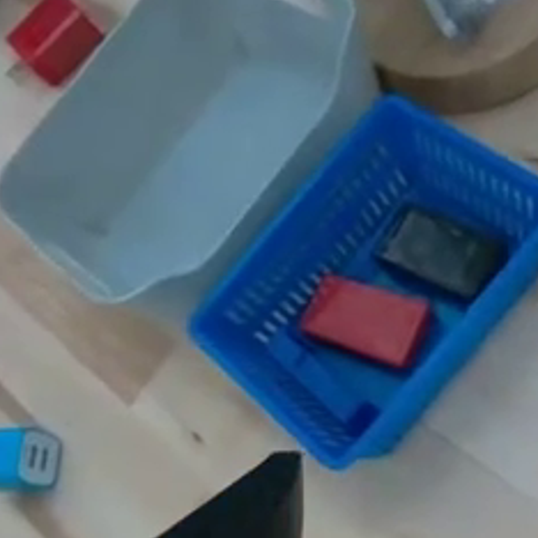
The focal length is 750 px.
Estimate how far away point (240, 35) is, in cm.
46.7
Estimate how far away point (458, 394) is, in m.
0.363
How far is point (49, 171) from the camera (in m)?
0.428
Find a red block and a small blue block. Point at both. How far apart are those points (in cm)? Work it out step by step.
Red block: at (364, 318), depth: about 37.0 cm
Small blue block: at (10, 454), depth: about 40.7 cm
Offset across the image: about 20.7 cm
Depth offset = 40.7 - 37.0 = 3.7 cm
Distance = sqrt(offset across the image^2 + depth offset^2) = sqrt(20.7^2 + 3.7^2) = 21.0 cm
